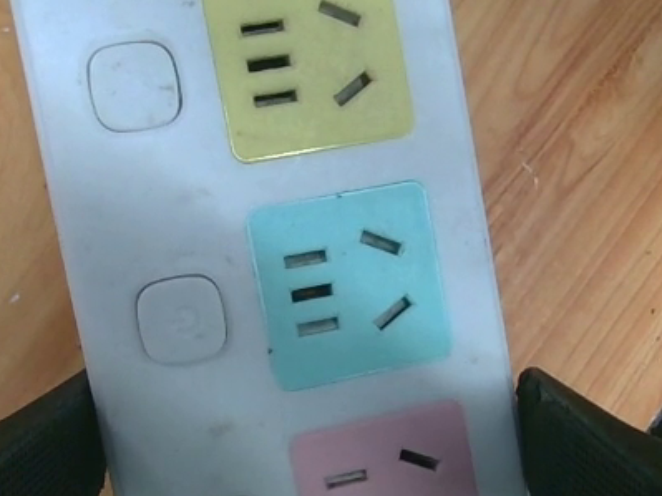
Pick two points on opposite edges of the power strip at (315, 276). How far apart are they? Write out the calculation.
Actual span ≈ 7.6 cm
Edge pixels: (78, 317), (490, 247)
Span in pixels = √((490 − 78)² + (317 − 247)²) = 418 px
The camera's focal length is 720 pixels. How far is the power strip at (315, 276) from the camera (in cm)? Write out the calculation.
Depth = focal length × actual span ÷ span in pixels = 720 × 7.6 ÷ 418 = 13.1 cm
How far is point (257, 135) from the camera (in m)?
0.13
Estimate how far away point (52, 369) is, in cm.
15.4
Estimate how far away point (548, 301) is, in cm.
16.8
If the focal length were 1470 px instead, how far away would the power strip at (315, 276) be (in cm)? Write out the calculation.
Depth = focal length × actual span ÷ span in pixels = 1470 × 7.6 ÷ 418 = 26.7 cm
